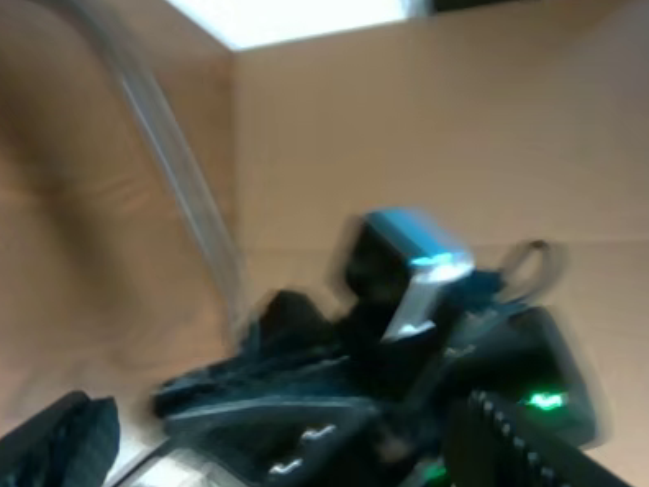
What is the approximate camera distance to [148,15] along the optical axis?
781 mm

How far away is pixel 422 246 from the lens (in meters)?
0.217

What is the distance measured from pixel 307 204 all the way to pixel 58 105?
51.4 cm

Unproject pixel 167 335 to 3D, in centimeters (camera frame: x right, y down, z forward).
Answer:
(-24.5, 14.3, 81.7)

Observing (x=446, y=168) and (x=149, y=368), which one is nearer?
(x=149, y=368)

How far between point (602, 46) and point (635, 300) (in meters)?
0.404

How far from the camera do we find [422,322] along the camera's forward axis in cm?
22.6

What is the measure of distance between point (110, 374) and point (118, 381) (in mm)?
20

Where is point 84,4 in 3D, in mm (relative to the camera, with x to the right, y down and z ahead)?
(-304, -303, 644)

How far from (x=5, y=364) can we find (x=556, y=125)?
85.5cm

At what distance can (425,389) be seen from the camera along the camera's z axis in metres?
0.238

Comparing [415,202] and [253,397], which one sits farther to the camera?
[415,202]

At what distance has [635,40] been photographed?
33.62 inches

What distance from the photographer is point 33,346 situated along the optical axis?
0.558m

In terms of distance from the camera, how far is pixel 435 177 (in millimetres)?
952

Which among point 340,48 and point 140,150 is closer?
point 140,150

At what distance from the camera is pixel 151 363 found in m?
0.776

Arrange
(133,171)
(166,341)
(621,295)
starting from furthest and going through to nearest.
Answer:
(621,295) → (166,341) → (133,171)

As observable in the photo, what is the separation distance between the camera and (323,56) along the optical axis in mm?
1004

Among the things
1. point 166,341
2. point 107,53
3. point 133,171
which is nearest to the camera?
point 107,53

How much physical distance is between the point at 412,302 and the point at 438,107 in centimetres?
78.8

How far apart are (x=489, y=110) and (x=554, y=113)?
101mm

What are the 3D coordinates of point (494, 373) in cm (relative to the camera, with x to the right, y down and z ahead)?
(8.0, 6.2, 26.1)
